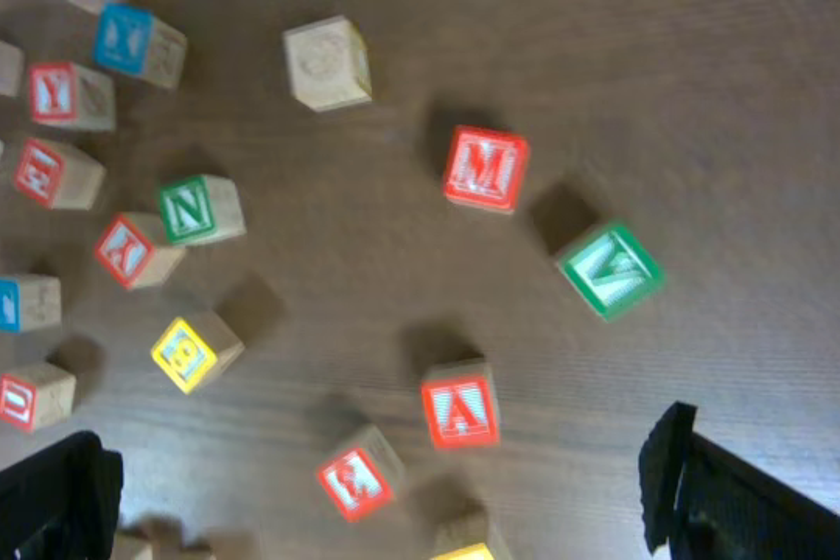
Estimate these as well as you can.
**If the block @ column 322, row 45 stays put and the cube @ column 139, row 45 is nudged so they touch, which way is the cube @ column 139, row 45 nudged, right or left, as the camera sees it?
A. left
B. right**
B

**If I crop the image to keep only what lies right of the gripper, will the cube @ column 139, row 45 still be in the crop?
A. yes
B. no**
B

